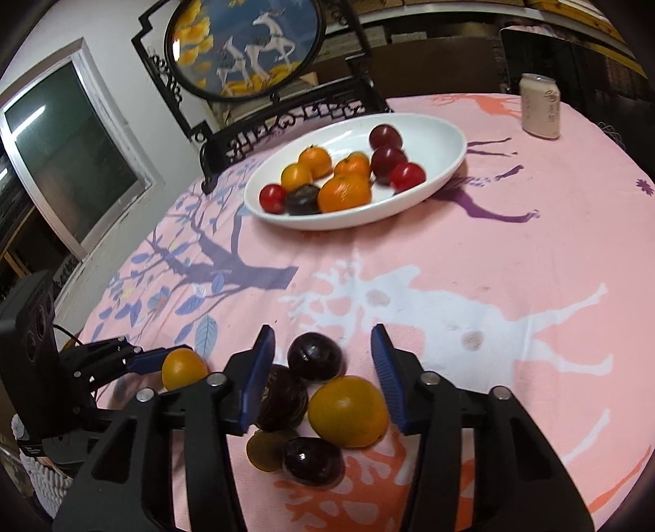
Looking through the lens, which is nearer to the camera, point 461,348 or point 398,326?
point 461,348

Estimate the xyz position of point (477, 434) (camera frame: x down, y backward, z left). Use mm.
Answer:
(56, -59, -52)

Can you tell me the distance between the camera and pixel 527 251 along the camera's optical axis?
0.447ft

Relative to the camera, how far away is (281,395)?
120 millimetres

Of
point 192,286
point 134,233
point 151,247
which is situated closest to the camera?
point 192,286

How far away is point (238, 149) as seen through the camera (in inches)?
18.45

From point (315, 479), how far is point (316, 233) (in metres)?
0.195

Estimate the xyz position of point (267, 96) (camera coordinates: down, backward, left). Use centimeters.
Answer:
(-32.2, -38.6, 10.6)

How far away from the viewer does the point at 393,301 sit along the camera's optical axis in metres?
0.157

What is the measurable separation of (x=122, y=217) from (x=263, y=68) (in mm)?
1109

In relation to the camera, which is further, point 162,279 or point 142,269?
point 142,269

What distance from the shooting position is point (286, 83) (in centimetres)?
37.3

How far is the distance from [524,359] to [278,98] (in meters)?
0.512

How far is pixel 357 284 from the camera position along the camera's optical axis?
0.578 feet

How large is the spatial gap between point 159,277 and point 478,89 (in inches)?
47.44

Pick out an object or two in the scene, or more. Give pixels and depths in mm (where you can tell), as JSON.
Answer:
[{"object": "dark plum", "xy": [314, 356], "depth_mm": 126}, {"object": "wrinkled purple passion fruit", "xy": [283, 405], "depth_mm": 117}, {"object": "round deer screen", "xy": [246, 45]}, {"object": "small yellow-green fruit", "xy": [262, 450], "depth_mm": 101}]

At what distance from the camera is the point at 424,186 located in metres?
0.165

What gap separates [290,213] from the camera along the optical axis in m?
0.229
